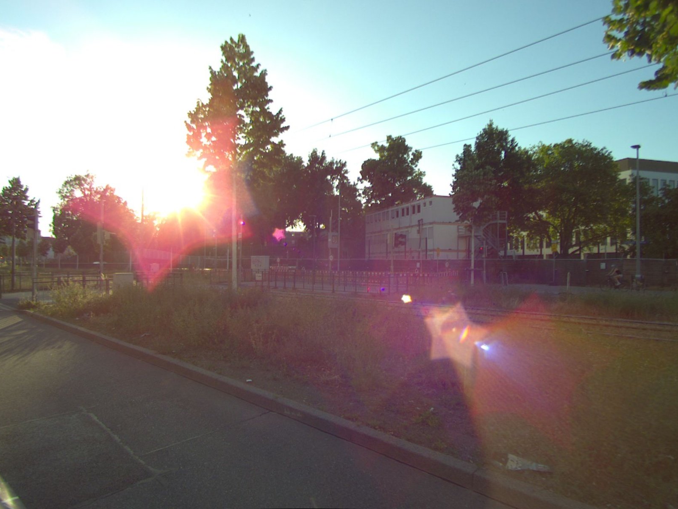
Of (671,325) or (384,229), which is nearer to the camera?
(671,325)

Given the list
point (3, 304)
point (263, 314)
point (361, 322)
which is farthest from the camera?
point (3, 304)

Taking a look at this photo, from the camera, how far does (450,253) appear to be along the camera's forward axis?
149ft

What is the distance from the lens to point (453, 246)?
45704 millimetres

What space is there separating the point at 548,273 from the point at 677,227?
29.5 feet

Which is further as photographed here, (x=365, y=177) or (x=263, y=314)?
(x=365, y=177)

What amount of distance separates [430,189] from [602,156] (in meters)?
23.7

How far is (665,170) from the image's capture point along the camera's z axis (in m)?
79.4

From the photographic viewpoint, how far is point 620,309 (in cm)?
1286

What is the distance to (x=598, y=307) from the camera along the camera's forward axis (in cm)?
1359

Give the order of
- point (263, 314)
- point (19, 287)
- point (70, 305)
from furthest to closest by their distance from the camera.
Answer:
point (19, 287), point (70, 305), point (263, 314)

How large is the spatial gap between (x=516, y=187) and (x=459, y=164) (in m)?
7.59

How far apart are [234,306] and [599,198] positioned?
5948cm

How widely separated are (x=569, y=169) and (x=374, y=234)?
87.4ft

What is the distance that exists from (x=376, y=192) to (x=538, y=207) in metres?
22.9

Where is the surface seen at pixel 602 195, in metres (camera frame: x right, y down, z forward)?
(33.34, -7.32, 56.06)

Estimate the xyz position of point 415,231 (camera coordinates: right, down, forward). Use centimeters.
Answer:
(851, -251, 4840)

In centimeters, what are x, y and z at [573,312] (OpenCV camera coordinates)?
(763, 183, 1434)

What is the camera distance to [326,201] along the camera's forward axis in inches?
2057

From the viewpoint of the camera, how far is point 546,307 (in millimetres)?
15691

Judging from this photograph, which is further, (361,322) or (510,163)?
(510,163)

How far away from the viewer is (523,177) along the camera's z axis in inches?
2032

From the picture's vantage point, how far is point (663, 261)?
1260 inches
